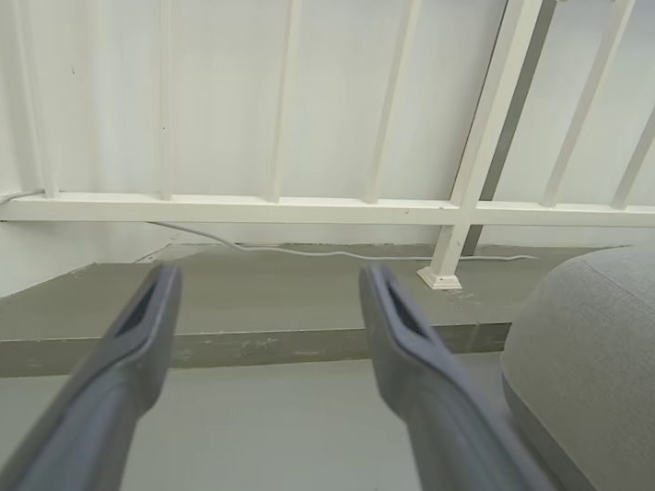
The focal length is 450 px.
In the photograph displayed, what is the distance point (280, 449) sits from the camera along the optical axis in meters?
0.644

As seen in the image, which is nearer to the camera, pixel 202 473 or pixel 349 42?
pixel 202 473

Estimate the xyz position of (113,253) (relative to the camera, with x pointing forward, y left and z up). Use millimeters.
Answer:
(888, 446, -17)

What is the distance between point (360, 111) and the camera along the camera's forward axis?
1033 millimetres

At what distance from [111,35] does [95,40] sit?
0.114 ft

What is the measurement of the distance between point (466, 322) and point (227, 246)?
1.718ft

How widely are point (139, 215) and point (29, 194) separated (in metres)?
0.181

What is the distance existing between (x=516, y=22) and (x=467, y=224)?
36.6 cm

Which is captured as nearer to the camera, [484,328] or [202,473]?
[202,473]

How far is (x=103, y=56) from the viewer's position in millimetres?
739

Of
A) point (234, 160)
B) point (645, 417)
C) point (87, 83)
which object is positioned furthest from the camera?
point (234, 160)

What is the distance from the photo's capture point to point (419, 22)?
0.943 m

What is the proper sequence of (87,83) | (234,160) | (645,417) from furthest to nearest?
(234,160)
(87,83)
(645,417)

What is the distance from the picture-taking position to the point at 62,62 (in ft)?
2.204

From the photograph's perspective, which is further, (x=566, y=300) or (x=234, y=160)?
(x=234, y=160)

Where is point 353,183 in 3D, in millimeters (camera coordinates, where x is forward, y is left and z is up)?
(1111, -59, 149)

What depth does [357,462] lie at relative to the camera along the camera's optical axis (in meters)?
0.650

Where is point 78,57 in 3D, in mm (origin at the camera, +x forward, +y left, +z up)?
(697, 413, 317)

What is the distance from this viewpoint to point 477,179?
36.13 inches

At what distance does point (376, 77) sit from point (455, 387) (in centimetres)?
100.9

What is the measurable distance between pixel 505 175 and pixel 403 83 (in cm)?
49.7

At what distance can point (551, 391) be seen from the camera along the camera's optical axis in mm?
634

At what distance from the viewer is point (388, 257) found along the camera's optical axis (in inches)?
42.83
